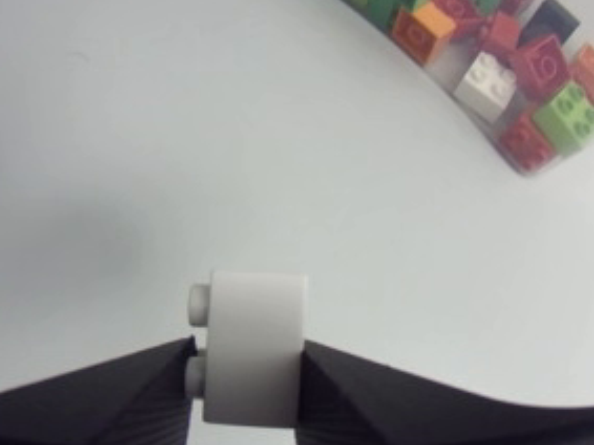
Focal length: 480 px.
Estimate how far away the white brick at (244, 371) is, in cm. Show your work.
Physical size ≈ 3.0 cm
Endpoints: (243, 425), (248, 274)
Size in the image = sqrt((248 - 243)^2 + (425 - 274)^2) = 151 px
Depth = focal length * physical size / size in the image = 480 * 3.0 / 151 = 9.5 cm
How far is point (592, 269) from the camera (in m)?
0.239
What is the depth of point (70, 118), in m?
0.261
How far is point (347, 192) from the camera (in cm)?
25.0
